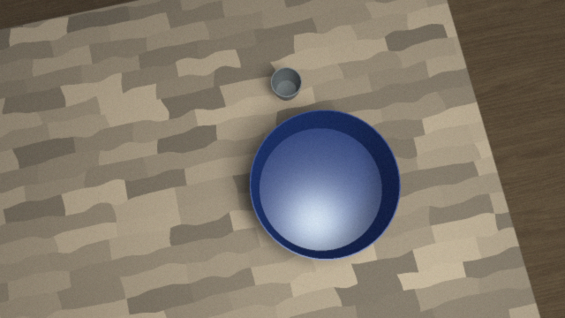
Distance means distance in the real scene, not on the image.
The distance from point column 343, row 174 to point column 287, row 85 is 19 centimeters.
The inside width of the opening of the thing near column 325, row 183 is 23 centimeters.
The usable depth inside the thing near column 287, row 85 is 5 centimeters.
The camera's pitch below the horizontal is 82°.
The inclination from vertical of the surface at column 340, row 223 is 90°.
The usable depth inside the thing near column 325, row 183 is 9 centimeters.
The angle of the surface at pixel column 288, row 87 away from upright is 90°.
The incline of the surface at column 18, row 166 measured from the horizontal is 0°.
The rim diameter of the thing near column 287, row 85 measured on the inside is 5 centimeters.
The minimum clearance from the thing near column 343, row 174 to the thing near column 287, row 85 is 4 centimeters.
